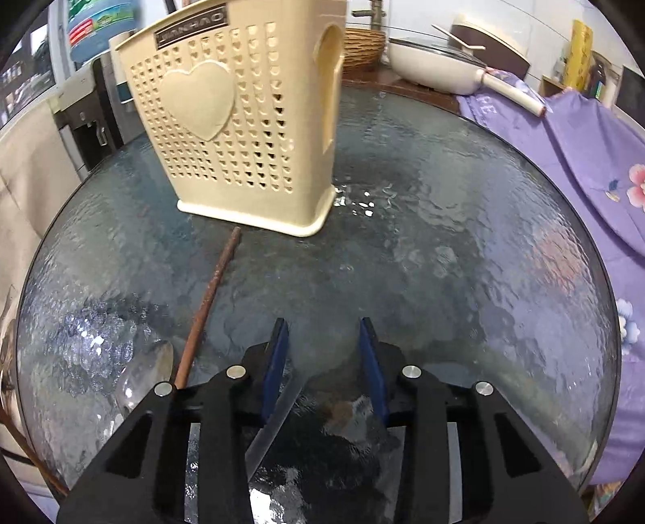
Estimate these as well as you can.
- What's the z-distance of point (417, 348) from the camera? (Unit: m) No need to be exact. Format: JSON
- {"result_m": 0.13}
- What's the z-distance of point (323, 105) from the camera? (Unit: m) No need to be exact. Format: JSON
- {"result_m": 0.11}
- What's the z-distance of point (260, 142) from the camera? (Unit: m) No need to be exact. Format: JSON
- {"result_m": 0.12}
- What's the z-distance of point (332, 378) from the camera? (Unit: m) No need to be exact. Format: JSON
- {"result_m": 0.12}
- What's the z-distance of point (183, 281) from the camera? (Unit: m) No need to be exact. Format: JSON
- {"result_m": 0.15}
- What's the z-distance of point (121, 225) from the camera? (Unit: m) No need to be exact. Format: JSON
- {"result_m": 0.19}
